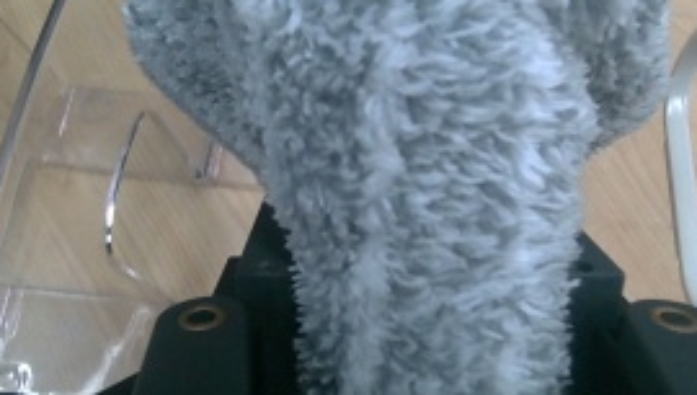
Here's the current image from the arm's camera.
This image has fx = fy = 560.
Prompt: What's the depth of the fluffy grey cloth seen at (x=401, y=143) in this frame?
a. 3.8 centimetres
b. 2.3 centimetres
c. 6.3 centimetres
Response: c

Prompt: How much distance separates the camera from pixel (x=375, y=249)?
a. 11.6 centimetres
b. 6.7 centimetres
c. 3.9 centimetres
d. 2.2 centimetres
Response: b

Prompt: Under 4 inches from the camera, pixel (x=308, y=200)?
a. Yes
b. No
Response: a

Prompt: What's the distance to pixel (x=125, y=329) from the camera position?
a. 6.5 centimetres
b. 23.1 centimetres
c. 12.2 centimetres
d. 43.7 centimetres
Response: b

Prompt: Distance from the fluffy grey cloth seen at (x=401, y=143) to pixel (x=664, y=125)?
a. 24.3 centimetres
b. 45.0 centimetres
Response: a

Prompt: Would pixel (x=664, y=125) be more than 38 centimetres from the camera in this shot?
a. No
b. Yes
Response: a

